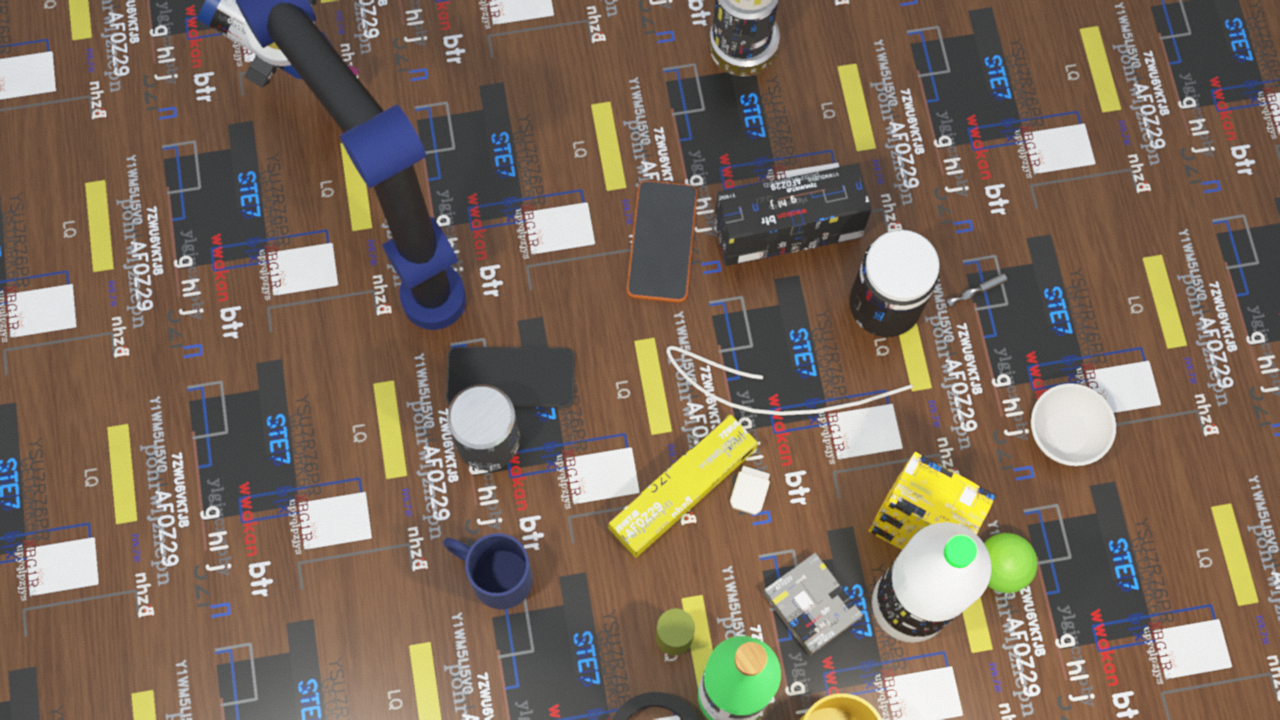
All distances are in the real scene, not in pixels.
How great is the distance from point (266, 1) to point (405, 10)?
43.0cm

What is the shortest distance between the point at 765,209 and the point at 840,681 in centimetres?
54.3

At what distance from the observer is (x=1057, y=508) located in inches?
80.45

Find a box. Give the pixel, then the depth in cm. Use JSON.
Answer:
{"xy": [929, 502], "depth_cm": 188.0}

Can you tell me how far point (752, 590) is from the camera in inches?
79.19

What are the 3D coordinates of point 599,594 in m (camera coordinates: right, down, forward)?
(-0.046, 0.265, 2.008)

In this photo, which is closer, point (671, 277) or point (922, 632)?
point (922, 632)

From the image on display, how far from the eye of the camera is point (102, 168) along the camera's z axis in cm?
215.4

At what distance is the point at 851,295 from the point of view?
2089mm

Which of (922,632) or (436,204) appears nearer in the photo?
(922,632)

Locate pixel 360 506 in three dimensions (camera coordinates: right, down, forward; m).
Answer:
(-0.320, 0.168, 2.035)

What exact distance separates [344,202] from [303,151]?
0.085 metres

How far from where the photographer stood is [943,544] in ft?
5.712

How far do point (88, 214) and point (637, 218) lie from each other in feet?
2.167

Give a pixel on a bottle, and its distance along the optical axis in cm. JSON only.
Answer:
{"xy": [931, 582], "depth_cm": 175.6}

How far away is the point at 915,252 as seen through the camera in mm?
1984

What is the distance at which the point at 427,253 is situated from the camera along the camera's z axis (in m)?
1.916

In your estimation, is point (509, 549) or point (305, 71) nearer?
point (305, 71)

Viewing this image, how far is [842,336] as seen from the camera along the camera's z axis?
6.896 feet
